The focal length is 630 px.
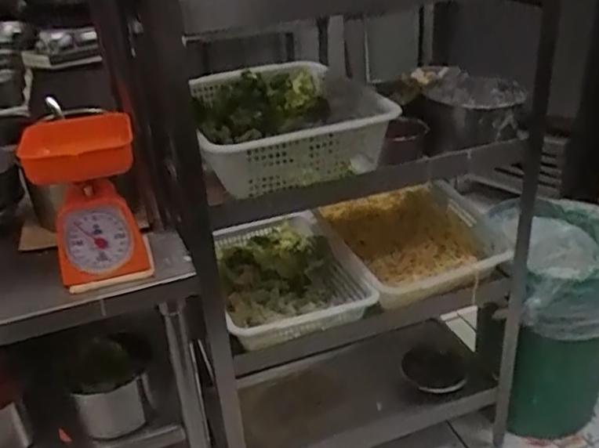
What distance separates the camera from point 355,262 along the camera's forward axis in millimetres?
1405

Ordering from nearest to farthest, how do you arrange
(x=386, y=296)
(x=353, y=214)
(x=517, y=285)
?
1. (x=386, y=296)
2. (x=517, y=285)
3. (x=353, y=214)

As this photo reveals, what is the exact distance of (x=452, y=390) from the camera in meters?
1.591

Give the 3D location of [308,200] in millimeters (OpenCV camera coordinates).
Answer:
(16, -42, 1114)

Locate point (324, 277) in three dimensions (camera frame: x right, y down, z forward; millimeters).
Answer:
(57, 125, 1461)

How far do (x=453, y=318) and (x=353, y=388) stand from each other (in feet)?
2.212

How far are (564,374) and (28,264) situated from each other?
133.8 cm

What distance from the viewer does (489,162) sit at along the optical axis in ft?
4.037

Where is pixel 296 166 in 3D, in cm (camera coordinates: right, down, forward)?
(-0.5, -9.6, 104.6)

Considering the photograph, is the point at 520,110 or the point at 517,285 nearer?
the point at 520,110

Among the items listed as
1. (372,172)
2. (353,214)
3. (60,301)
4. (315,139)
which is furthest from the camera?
(353,214)

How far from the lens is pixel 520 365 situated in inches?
63.07

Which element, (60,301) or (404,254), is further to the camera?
(404,254)

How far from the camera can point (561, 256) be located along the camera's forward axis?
1.503 m

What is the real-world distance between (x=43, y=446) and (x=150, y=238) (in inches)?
18.25

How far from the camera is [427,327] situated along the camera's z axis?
5.541 feet

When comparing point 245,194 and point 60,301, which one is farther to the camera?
point 245,194

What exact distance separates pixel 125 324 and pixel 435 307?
0.654 metres

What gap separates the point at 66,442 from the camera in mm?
1133

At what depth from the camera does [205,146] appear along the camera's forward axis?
1000 millimetres

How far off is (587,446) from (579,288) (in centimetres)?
53.4

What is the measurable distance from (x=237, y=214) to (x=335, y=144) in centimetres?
22.5

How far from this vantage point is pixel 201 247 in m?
1.358
